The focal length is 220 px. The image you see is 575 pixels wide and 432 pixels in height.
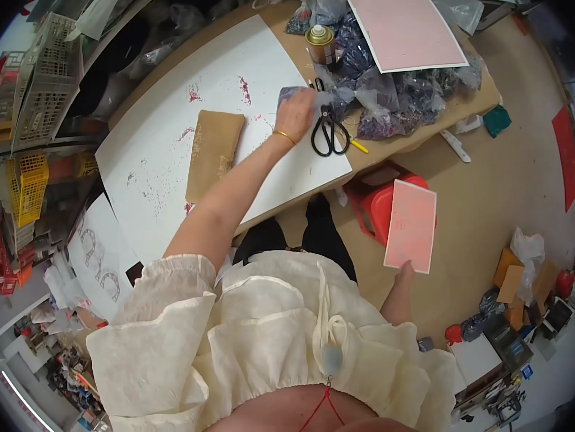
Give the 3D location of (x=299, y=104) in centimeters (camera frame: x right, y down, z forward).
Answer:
(2.5, -23.6, 42.2)

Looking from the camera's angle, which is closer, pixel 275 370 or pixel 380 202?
pixel 275 370

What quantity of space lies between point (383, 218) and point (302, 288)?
2.281ft

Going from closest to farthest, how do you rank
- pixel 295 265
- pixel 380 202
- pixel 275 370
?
pixel 275 370 → pixel 295 265 → pixel 380 202

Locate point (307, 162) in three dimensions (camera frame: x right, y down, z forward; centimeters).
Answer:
(5.4, -14.5, 57.9)

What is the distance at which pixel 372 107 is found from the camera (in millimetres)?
436

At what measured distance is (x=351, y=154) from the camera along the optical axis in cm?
55.8

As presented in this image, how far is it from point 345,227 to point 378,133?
2.898 ft

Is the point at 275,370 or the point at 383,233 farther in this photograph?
the point at 383,233

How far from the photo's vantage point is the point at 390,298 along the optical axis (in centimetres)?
53.0

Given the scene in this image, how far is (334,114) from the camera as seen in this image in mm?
525

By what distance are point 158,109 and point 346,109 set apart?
60.1 cm

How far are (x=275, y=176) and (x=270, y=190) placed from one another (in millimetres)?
42

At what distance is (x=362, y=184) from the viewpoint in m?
1.09

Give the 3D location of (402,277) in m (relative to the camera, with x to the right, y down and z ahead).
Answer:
(0.361, 0.191, 0.606)

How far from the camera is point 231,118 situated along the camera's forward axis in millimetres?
543

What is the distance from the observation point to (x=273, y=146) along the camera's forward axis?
0.42 metres

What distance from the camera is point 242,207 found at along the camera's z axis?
1.195 feet

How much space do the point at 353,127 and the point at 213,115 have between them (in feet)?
1.26

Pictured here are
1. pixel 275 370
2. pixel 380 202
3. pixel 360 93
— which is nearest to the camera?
pixel 275 370

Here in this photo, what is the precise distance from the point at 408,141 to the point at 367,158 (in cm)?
13.9

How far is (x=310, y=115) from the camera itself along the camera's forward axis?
0.45 metres
